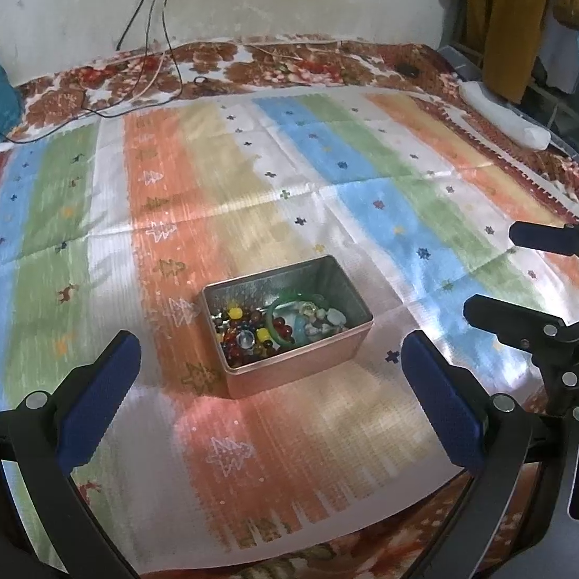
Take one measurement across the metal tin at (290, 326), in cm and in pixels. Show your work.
Actual size ≈ 10.9 cm
Edges: (272, 269), (307, 375)
Apparent size = √((307 − 272)² + (375 − 269)²) = 112 px
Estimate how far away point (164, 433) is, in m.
0.24
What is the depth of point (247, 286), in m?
0.32
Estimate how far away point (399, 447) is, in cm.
23.8
